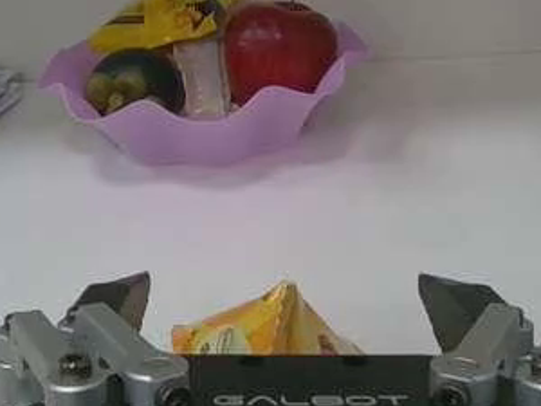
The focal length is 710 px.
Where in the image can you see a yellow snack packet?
(264, 325)

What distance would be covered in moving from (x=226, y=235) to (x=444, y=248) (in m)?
0.114

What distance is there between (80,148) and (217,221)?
0.140 meters

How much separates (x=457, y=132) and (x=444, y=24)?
0.474 feet

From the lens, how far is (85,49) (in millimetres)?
507

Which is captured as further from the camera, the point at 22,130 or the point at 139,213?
the point at 22,130

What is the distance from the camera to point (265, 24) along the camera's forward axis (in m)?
0.455

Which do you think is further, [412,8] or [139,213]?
[412,8]

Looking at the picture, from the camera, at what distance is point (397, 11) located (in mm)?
570

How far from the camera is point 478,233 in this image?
37.5 centimetres

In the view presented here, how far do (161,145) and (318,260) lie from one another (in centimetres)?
12.6

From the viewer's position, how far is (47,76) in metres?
0.459

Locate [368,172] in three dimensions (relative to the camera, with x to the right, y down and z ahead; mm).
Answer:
(60, -19, 434)

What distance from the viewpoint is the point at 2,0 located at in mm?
572

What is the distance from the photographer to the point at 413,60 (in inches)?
23.10

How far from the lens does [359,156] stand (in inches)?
17.83

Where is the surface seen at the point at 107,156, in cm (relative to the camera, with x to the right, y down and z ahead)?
(-11.0, -3.2, 47.3)
